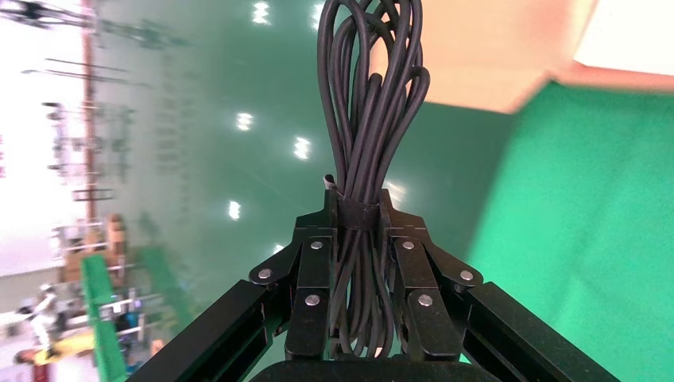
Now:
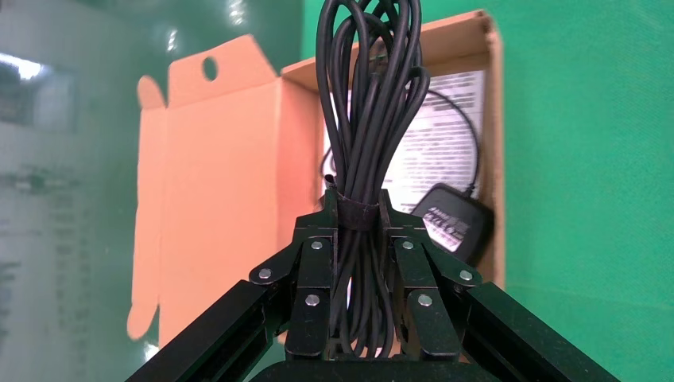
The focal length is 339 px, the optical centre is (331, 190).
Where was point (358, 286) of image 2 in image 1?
moved
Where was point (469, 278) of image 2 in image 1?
on the gripper
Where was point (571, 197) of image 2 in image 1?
out of view
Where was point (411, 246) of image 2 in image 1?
on the gripper
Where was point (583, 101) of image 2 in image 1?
out of view
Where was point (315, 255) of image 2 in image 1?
on the gripper
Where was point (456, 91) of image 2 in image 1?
out of view
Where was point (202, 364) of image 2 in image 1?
on the gripper
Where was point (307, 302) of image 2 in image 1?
on the gripper
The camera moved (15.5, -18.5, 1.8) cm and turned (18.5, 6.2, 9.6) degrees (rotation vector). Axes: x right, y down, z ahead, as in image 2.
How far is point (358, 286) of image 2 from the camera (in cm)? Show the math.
Match in image 1: it moved, so can't triangulate
Depth ≈ 15.4 cm
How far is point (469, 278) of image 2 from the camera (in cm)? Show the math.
Match in image 1: it moves with the camera, so can't triangulate
Depth ≈ 10.6 cm
